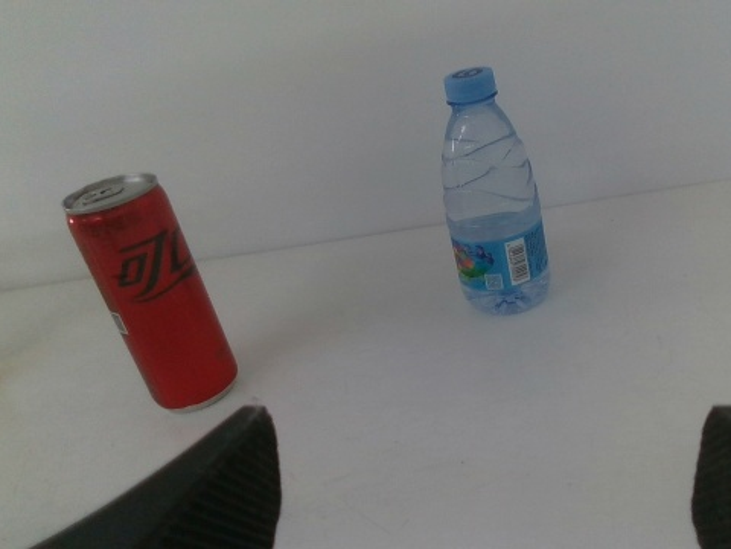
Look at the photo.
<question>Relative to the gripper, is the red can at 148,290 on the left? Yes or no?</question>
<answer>yes</answer>
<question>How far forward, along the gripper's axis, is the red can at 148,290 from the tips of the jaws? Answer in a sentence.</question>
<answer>In the gripper's forward direction, the gap from the tips to the red can at 148,290 measures 27.9 cm.</answer>
